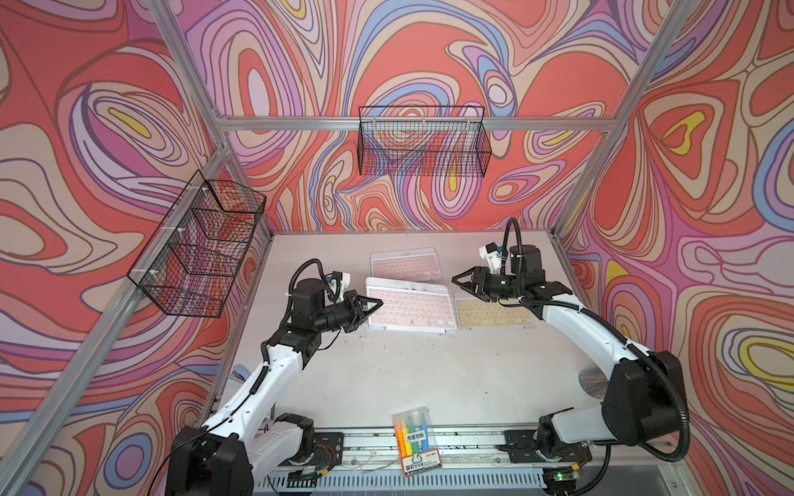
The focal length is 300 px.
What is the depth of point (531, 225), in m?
1.261
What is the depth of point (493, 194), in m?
1.146
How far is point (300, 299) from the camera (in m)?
0.604
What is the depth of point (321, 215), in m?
1.202
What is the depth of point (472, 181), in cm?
109.5
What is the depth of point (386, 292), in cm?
80.0
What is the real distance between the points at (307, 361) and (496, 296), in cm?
46.0
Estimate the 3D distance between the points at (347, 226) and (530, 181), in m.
0.721
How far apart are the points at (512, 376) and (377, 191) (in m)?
0.758
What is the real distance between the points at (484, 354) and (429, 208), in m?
0.578
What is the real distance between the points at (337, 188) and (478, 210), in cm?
55.0
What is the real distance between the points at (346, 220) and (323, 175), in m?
0.214
